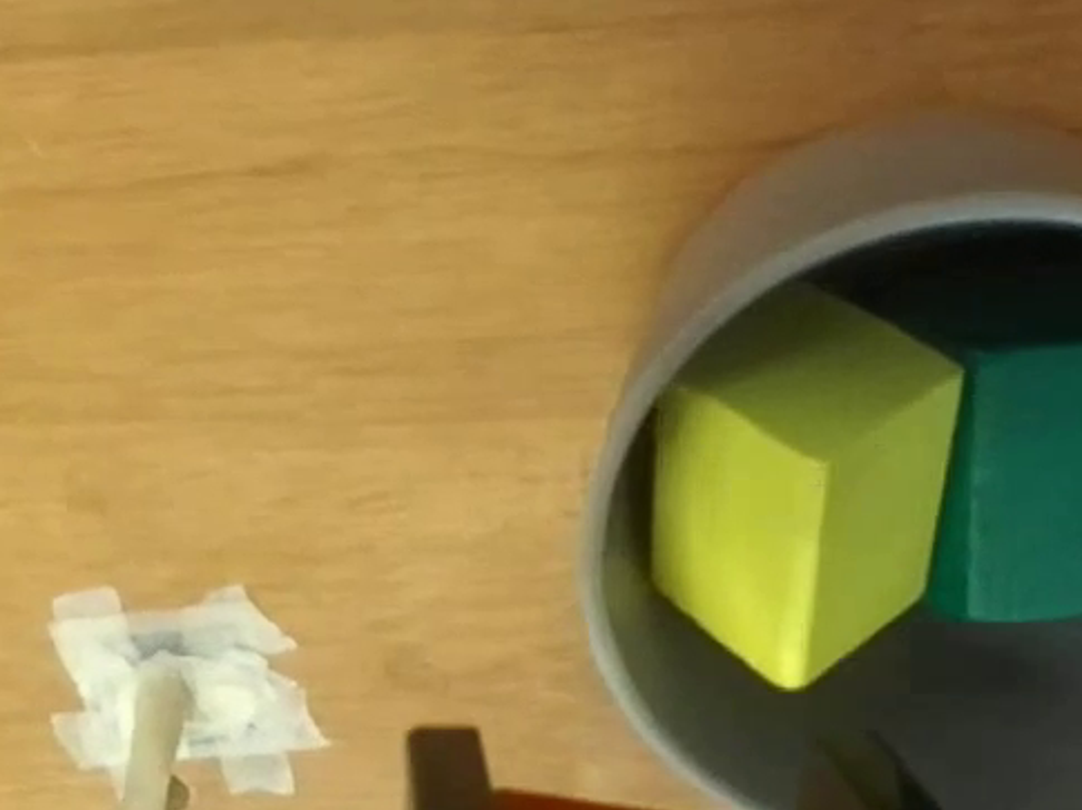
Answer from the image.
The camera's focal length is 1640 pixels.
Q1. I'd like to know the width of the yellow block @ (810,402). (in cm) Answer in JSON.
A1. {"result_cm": 3.5}

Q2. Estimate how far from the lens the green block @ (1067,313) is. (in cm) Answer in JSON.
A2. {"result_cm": 19.5}

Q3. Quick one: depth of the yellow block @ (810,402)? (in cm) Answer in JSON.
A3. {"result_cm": 18.9}

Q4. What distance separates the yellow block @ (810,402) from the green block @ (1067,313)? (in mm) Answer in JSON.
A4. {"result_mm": 35}

